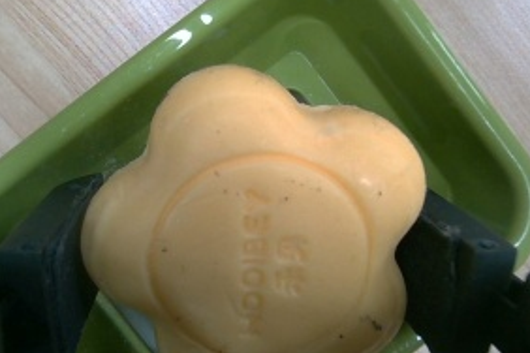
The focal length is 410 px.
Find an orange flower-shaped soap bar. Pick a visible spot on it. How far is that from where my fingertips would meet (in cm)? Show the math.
Where the fingertips would meet: pixel (245, 213), depth ≈ 11.2 cm
Orange flower-shaped soap bar: pixel (245, 228), depth ≈ 6.1 cm
Ahead = object depth − fingertip depth = 6.1 − 11.2 = -5.1 cm
Right of the fingertips ≈ -0.4 cm
Down from the fingertips ≈ -0.1 cm
Total distance = √(ahead² + right² + down²) = √((-5.1)² + (-0.4)² + (-0.1)²) = 5.1 cm
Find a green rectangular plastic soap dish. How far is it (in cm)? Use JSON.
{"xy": [324, 25], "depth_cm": 10.8}
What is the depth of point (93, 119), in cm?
9.1
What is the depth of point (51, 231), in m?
0.068
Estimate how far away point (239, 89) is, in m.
0.064
